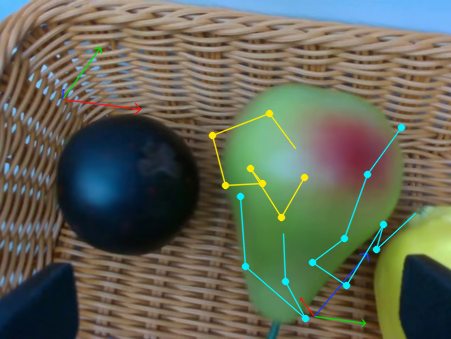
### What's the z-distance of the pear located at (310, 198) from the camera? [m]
0.161

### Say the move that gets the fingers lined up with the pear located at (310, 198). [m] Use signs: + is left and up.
[-0.028, +0.004]

